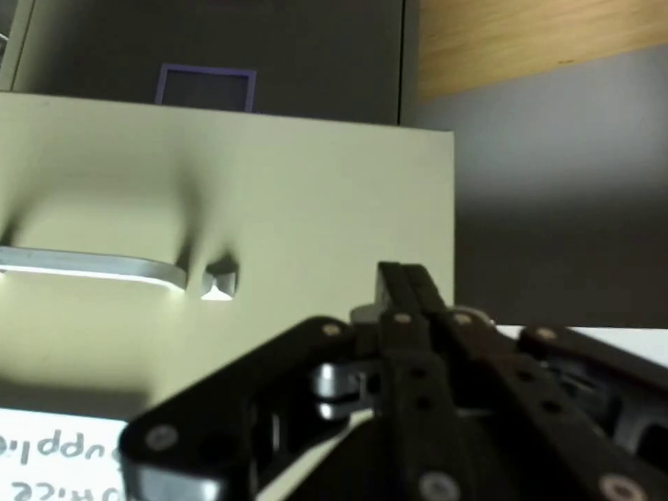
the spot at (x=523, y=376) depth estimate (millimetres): 100
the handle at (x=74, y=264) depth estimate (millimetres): 275
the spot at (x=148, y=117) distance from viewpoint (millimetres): 346
